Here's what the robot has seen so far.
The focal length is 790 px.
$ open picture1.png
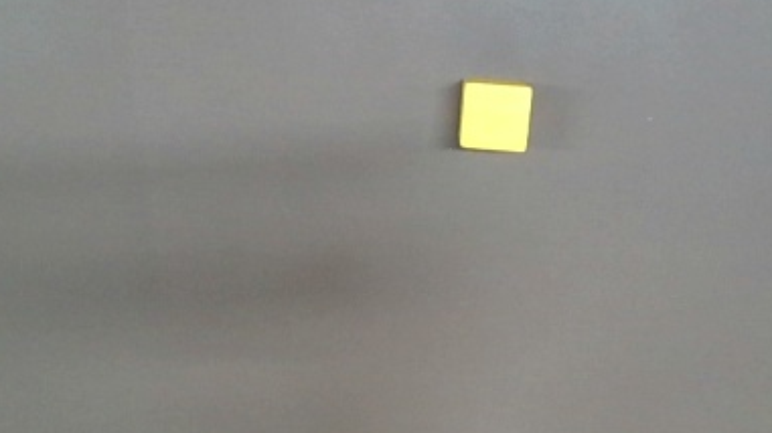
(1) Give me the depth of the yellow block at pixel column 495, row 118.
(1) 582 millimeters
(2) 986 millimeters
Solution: (1) 582 millimeters
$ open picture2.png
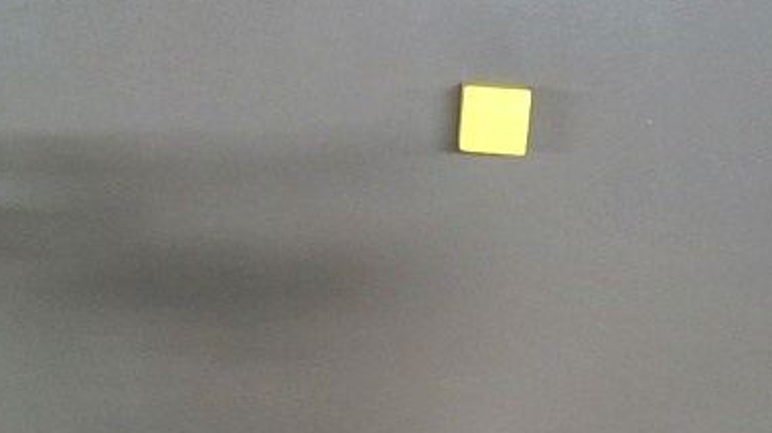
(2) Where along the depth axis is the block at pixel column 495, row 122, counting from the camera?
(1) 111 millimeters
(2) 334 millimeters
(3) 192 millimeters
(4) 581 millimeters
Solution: (4) 581 millimeters
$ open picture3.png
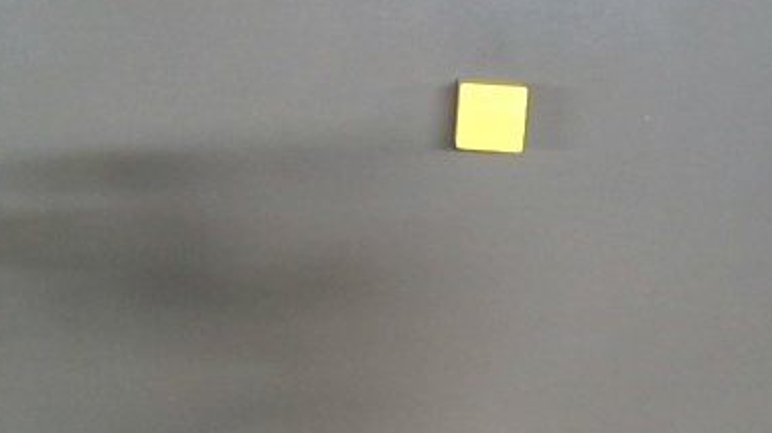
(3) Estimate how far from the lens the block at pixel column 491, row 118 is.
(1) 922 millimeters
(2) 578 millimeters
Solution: (2) 578 millimeters
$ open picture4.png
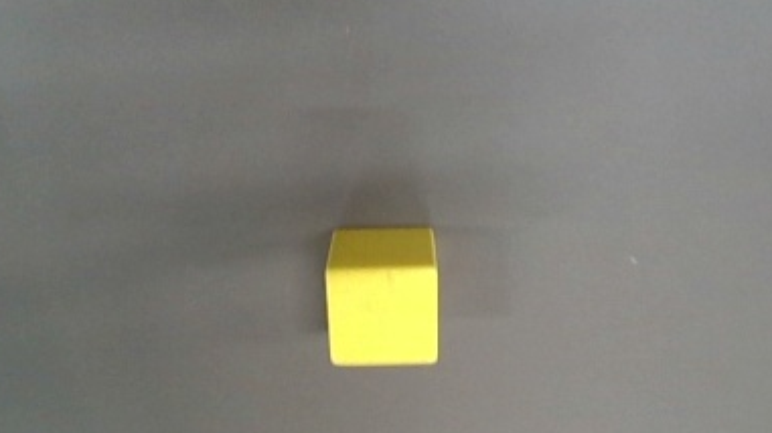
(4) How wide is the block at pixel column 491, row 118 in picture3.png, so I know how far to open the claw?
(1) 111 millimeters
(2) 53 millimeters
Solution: (2) 53 millimeters
